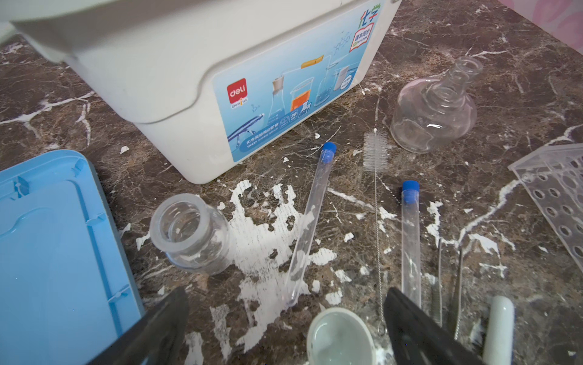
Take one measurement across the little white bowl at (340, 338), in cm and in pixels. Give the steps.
Real span ~ 4.2 cm
Edges: (307, 335), (371, 335)
Span in pixels = 371 - 307 = 64 px
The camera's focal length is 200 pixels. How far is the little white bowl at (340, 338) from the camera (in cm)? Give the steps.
Distance from the camera = focal length * real span / span in pixels = 200 * 4.2 / 64 = 13.1 cm
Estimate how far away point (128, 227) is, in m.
0.200
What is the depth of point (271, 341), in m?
0.163
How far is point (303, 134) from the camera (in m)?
0.258
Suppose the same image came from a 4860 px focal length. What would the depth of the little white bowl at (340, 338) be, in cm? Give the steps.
Distance from the camera = focal length * real span / span in pixels = 4860 * 4.2 / 64 = 318.9 cm
